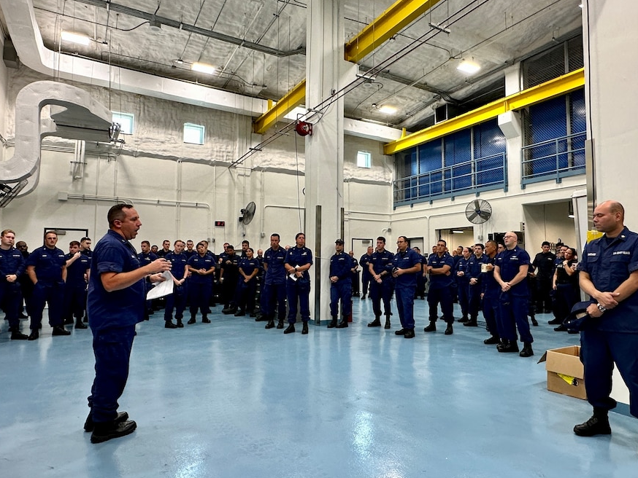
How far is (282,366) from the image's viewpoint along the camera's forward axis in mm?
4782

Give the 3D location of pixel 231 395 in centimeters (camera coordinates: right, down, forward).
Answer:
(-74, 137, 380)

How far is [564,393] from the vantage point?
3.62 metres

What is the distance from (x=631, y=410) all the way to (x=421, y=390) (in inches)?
66.1

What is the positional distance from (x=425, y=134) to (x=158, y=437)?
13039mm

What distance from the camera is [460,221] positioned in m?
13.0

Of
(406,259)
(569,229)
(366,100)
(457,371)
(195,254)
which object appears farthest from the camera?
(366,100)

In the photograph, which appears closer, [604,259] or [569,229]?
[604,259]

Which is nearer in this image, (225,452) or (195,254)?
(225,452)

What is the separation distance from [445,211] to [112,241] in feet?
39.3

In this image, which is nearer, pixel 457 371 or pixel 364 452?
pixel 364 452

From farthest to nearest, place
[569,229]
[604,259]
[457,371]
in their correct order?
1. [569,229]
2. [457,371]
3. [604,259]

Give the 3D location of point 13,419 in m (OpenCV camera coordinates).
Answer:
(-2.24, 1.34, 3.37)

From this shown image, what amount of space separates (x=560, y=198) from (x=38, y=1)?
1231 centimetres

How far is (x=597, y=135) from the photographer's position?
3.38 m

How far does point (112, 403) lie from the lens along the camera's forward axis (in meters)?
2.92

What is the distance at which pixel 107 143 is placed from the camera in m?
11.0

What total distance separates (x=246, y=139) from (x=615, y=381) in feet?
40.2

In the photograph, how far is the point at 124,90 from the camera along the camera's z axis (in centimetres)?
1168

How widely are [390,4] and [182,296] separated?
23.9 feet

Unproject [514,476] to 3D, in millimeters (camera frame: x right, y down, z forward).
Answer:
(1075, 1301, 2252)

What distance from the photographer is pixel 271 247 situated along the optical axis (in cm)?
737

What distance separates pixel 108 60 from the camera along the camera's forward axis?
11.5 m
